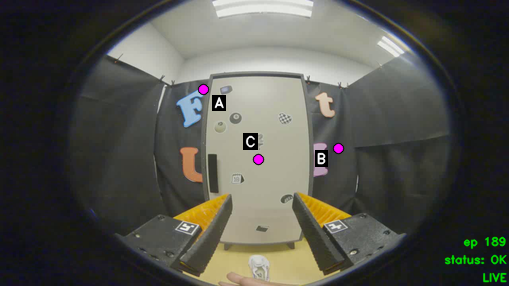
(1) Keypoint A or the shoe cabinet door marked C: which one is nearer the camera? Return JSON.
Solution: {"answer": "shoe cabinet door marked C"}
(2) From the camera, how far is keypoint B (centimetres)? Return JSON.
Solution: {"answer_cm": 100}
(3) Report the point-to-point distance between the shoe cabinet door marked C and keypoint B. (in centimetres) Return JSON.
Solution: {"answer_cm": 93}
